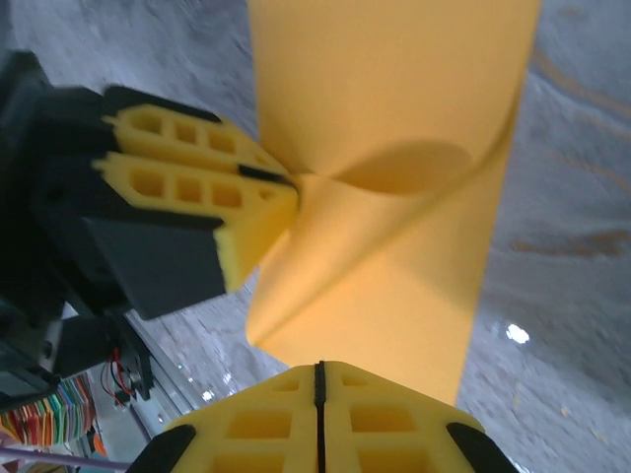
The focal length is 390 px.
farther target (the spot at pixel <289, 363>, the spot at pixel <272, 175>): The spot at pixel <289, 363>
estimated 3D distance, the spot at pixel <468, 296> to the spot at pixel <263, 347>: 4.8in
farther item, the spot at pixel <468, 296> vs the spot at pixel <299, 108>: The spot at pixel <299, 108>
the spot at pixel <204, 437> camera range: 2.4in
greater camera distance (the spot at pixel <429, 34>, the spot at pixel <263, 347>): The spot at pixel <263, 347>
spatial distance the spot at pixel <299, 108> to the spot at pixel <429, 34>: 2.1in
